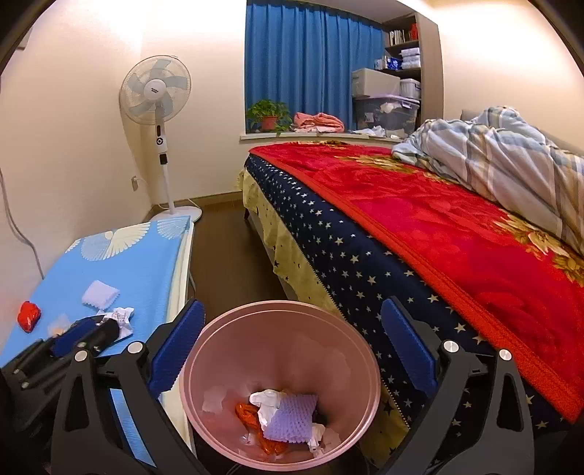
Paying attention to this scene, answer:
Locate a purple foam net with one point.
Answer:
(292, 417)

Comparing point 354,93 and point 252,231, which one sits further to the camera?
point 354,93

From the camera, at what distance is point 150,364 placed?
0.06 metres

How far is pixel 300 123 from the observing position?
68.93 inches

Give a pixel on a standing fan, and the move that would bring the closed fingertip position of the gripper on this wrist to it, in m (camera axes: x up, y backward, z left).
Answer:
[157, 95], offset (0.830, -0.750, 0.739)

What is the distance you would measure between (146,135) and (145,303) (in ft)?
4.83

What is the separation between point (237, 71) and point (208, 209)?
3.516ft

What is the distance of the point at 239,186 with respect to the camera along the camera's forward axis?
120.0 cm

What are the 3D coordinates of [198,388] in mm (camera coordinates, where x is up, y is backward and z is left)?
(-197, -231, 124)

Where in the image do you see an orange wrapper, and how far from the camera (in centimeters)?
[248,413], 34.2 centimeters

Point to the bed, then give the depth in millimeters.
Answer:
(420, 227), 258 millimeters

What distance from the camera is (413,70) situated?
1694 millimetres

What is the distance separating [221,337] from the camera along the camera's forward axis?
0.991 ft

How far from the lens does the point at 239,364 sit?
342 mm

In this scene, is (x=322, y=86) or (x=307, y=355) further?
(x=322, y=86)

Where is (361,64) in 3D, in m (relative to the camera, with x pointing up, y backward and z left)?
(2.092, -1.984, -0.832)

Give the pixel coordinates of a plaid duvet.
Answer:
(504, 154)

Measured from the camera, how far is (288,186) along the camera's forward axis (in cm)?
50.0

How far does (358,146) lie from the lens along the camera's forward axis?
1.16 meters

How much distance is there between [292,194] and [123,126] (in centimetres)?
123.3

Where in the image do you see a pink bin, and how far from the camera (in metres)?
(372, 365), 0.240 metres

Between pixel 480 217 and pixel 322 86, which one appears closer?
pixel 480 217

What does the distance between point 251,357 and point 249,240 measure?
0.92 m
